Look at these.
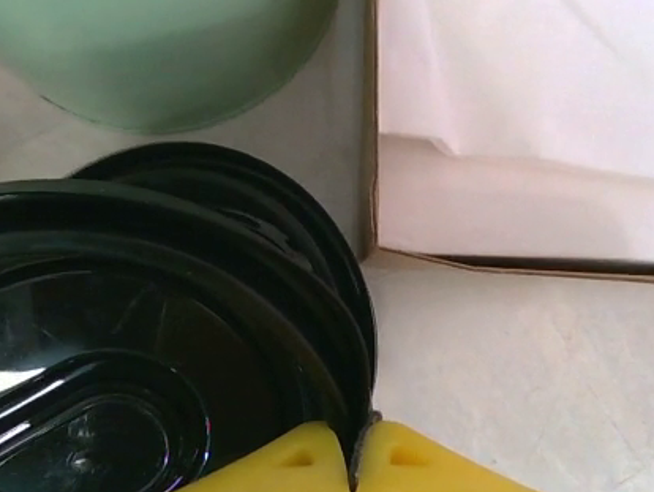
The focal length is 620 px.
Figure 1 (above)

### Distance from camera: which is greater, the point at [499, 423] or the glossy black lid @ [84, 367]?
The point at [499, 423]

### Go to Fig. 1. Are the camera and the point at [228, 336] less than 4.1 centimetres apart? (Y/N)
N

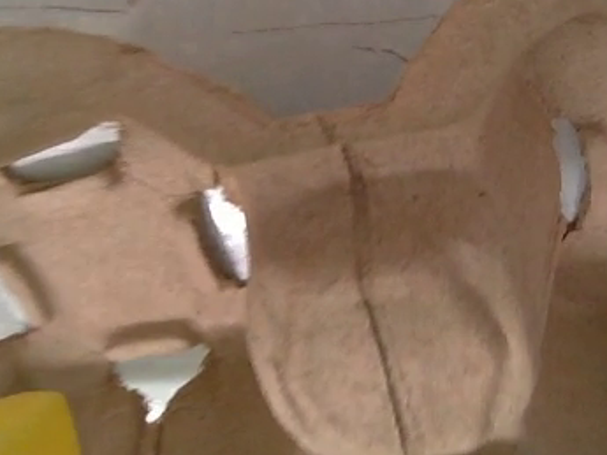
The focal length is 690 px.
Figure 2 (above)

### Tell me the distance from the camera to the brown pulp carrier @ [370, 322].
Approx. 8.5 centimetres

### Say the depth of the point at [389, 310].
Approx. 8.4 centimetres

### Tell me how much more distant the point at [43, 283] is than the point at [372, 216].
Approx. 6.1 centimetres

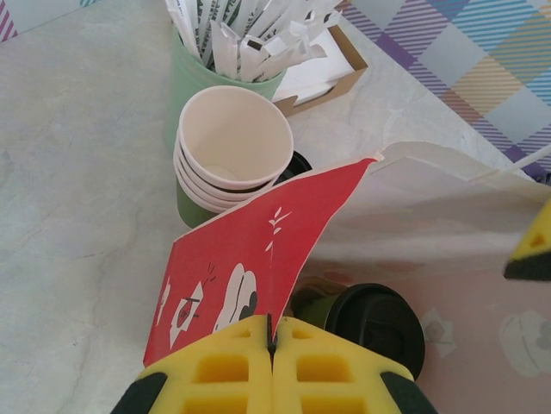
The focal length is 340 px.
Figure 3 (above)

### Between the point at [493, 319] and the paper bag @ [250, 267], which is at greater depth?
The point at [493, 319]

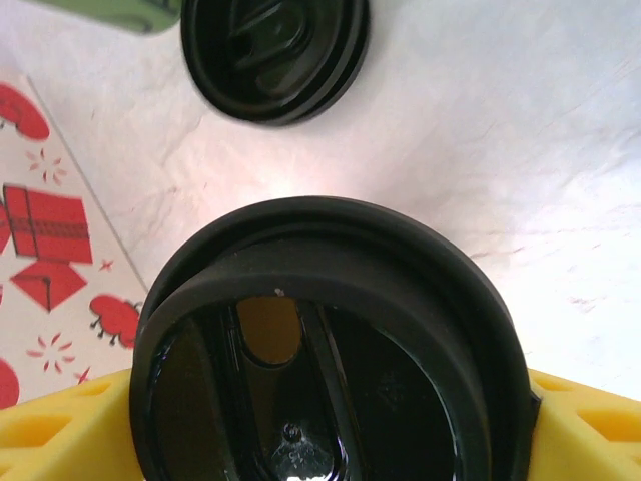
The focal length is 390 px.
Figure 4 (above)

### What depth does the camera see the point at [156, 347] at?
Approx. 7.2 centimetres

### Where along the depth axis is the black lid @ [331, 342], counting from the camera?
Approx. 6.8 centimetres

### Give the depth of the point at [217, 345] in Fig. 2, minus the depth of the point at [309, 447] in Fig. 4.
7.0 centimetres

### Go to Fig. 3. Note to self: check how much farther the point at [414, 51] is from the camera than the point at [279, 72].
Approx. 38.0 centimetres

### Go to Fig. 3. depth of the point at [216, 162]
Approx. 35.3 centimetres

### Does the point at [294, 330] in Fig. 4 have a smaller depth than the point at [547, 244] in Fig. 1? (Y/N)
Y

